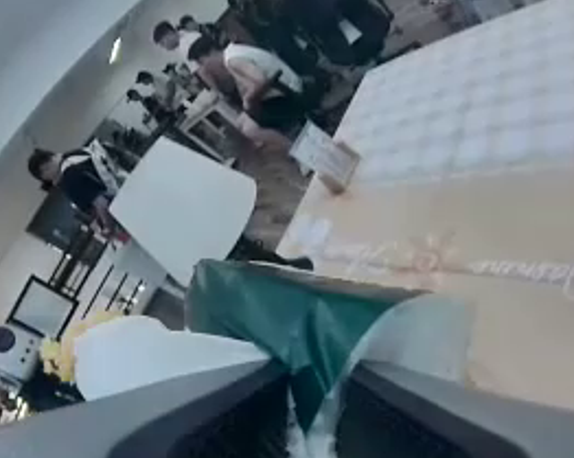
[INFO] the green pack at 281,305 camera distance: 120 mm
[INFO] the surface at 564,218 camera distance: 319 mm
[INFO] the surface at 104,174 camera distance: 1681 mm
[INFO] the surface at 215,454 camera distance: 76 mm
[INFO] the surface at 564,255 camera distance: 301 mm
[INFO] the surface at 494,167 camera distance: 436 mm
